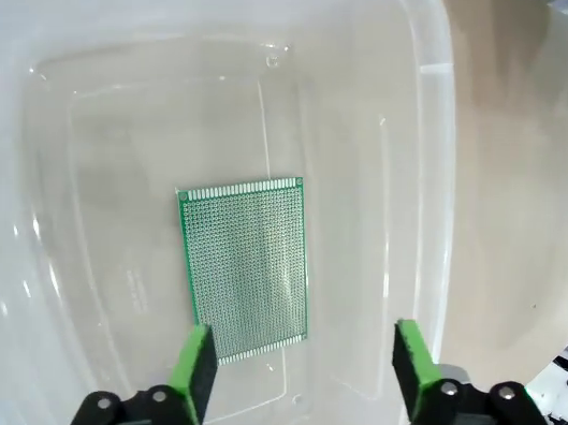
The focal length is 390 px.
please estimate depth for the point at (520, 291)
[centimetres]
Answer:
Looks like 42.1 cm.
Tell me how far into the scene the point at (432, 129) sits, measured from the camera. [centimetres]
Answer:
16.3 cm from the camera.
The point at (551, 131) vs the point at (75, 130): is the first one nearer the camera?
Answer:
No.
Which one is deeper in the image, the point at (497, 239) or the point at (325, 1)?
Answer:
I think the point at (497, 239).
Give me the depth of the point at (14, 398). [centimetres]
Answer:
Depth: 18.7 cm.
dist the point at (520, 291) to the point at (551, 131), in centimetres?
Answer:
20.4 cm
